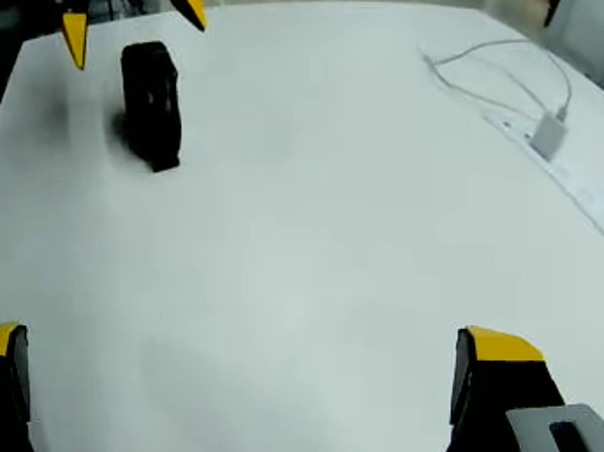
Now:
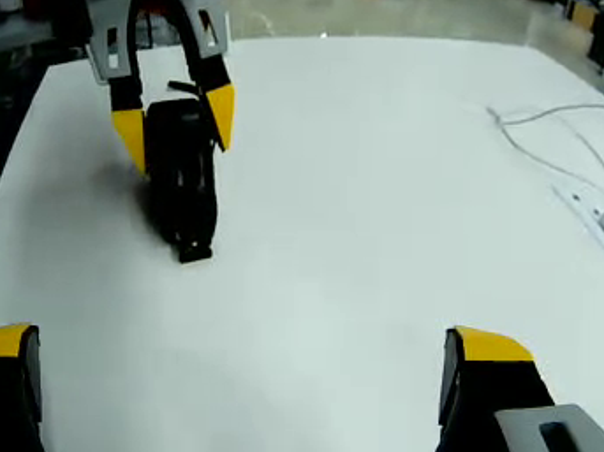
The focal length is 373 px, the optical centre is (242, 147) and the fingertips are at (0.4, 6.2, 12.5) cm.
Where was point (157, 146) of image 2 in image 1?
[132, 77]
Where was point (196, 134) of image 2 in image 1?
[162, 65]
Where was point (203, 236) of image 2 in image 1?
[171, 148]
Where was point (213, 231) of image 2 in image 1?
[179, 145]
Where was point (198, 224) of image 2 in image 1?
[167, 140]
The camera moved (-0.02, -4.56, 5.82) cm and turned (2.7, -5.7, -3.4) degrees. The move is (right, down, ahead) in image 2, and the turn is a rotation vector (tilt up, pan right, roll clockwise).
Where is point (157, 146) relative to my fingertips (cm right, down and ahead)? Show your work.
In image 1: (132, 77)
Lens distortion: small
Corrected for the turn = (132, 77) rotated by (-2.7, 5.7, 3.4) degrees = (176, 91)
Disparity in y = 91 − 146 = -55 px
Pixels from centre = 91 − 147 = -56 px
Depth = (focal length × move down − pixels from centre × move ahead) / disparity = (373 × (-4.56) − (-56) × 5.82) / (-55) = (-1700.88 − (-325.92)) / (-55) = -1374.96 / (-55) = 25.0 cm
Right of the camera = (x − centre x) × depth / focal length = (157 − 242) × 25.0 / 373 = -5.7 cm
Down from the camera = (y − centre y) × depth / focal length = (146 − 147) × 25.0 / 373 = -0.1 cm
From the fingertips = (right, down, depth) − fingertips = (-5.7, -0.1, 25.0) − (0.4, 6.2, 12.5) = (-6.1, -6.3, 12.5) cm
Between the fingers? no
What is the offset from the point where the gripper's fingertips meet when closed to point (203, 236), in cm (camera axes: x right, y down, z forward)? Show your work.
In image 1: (171, 148)
Lens distortion: small
Corrected for the turn = (171, 148) rotated by (-2.7, 5.7, 3.4) degrees = (208, 162)
Disparity in y = 162 − 236 = -74 px
Pixels from centre = 162 − 147 = 15 px
Depth = (focal length × move down − pixels from centre × move ahead) / disparity = (373 × (-4.56) − 15 × 5.82) / (-74) = (-1700.88 − 87.3) / (-74) = -1788.18 / (-74) = 24.2 cm
Right of the camera = (x − centre x) × depth / focal length = (203 − 242) × 24.2 / 373 = -2.5 cm
Down from the camera = (y − centre y) × depth / focal length = (236 − 147) × 24.2 / 373 = 5.8 cm
From the fingertips = (right, down, depth) − fingertips = (-2.5, 5.8, 24.2) − (0.4, 6.2, 12.5) = (-2.9, -0.4, 11.7) cm
Between the fingers? no
